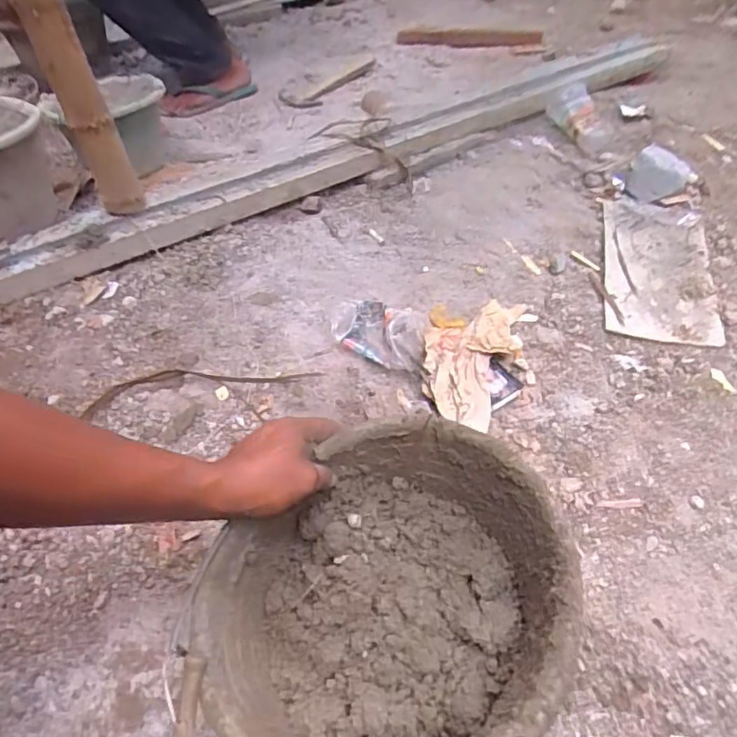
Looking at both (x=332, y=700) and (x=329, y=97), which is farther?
(x=329, y=97)

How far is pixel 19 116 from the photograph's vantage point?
0.978 meters

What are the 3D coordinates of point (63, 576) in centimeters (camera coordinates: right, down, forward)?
(-35.4, 24.2, 64.8)

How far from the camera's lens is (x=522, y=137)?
1.332m

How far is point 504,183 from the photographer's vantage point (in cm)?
118.7

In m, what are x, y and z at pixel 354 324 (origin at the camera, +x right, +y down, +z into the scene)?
(-0.022, -0.067, 0.849)

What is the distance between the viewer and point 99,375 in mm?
812

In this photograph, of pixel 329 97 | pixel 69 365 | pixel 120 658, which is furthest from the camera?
pixel 329 97

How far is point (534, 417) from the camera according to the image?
2.549 ft

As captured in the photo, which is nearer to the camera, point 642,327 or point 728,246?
point 642,327

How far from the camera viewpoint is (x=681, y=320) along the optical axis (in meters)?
0.908

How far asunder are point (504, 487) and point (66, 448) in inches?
13.61

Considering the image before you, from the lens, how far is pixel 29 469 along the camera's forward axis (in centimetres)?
36.2

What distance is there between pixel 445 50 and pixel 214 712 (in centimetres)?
202.6

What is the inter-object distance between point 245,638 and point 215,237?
753mm

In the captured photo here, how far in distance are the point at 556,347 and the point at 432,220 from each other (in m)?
0.400

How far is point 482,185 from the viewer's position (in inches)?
47.02

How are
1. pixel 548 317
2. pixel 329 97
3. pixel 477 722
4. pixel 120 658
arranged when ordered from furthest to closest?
pixel 329 97
pixel 548 317
pixel 120 658
pixel 477 722

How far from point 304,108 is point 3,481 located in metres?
1.394

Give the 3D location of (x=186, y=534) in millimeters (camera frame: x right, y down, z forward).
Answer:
(-217, 198, 665)

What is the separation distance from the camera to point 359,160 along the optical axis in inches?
46.57

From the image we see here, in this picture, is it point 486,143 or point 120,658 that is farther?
point 486,143

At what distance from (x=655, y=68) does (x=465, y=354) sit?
50.79 inches
